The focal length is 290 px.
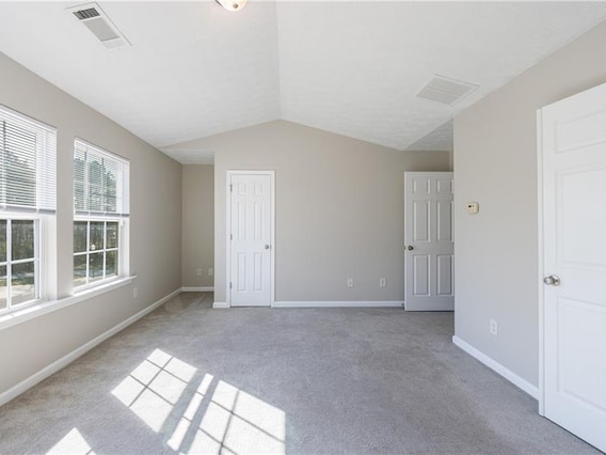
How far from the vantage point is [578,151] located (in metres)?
1.75

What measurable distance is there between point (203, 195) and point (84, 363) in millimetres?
3477

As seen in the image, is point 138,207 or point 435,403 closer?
point 435,403

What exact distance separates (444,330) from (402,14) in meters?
3.23

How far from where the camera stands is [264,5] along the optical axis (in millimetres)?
2094

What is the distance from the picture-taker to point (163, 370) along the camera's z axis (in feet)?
7.88

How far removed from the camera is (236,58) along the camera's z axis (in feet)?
8.55

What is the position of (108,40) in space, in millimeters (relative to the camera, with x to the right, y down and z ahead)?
(-1401, -1344, 2027)

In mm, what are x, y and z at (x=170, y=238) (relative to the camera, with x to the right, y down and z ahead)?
(-2268, 190, 4845)

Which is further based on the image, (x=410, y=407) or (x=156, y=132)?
(x=156, y=132)

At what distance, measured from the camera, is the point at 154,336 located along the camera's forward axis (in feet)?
10.3

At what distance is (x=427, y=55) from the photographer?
2313 mm

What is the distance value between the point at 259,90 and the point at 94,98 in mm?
1658

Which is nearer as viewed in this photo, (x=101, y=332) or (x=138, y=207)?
(x=101, y=332)

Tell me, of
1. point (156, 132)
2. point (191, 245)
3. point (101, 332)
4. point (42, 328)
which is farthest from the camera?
point (191, 245)

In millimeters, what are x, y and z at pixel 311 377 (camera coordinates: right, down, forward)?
(59, 1213, 2352)

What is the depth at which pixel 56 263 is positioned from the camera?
236 centimetres

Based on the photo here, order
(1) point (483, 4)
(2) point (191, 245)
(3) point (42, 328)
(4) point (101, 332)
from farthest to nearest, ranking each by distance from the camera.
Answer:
1. (2) point (191, 245)
2. (4) point (101, 332)
3. (3) point (42, 328)
4. (1) point (483, 4)

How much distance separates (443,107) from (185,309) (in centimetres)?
419

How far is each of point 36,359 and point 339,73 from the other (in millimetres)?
3485

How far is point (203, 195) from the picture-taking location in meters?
5.44

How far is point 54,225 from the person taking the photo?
2356mm

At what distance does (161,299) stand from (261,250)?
69.7 inches
